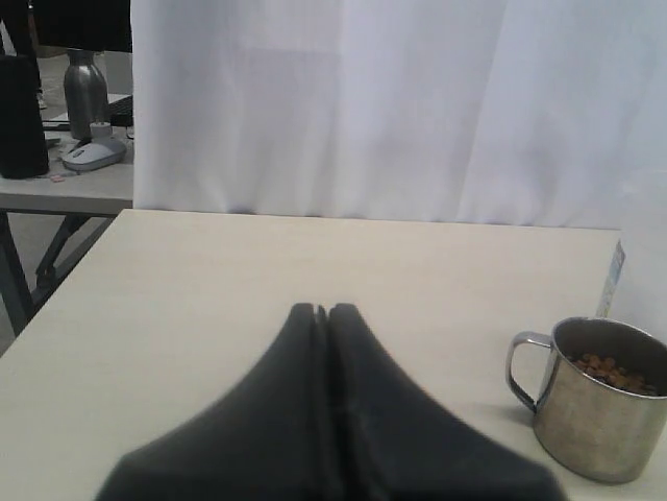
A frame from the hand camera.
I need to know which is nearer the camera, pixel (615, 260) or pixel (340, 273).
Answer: pixel (615, 260)
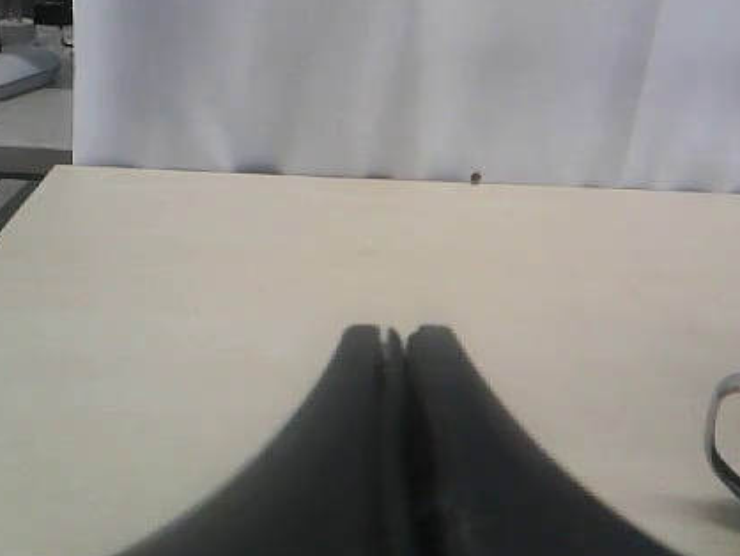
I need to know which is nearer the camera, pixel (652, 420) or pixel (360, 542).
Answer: pixel (360, 542)
